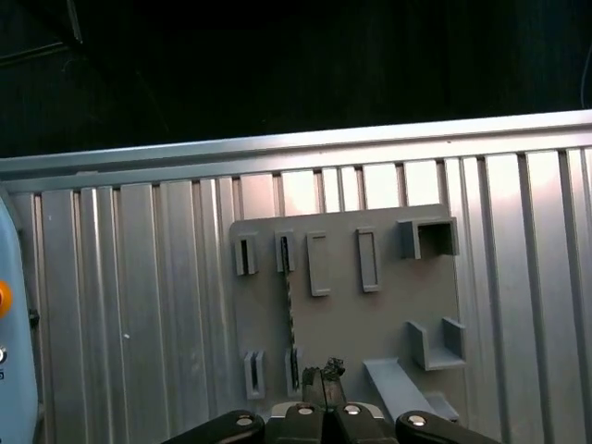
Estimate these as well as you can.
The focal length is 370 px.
the grey holder plate seen at <361, 324> distance from viewpoint:
34.5 centimetres
the counter seen at <140, 306>–the grey holder plate seen at <361, 324> distance:
21.3 centimetres
range to the counter seen at <140, 306>:
35.3 centimetres
Distance (pixel <512, 138>, pixel <495, 354>):
21.1 centimetres
pixel <414, 214> depth estimate:
34.8 centimetres
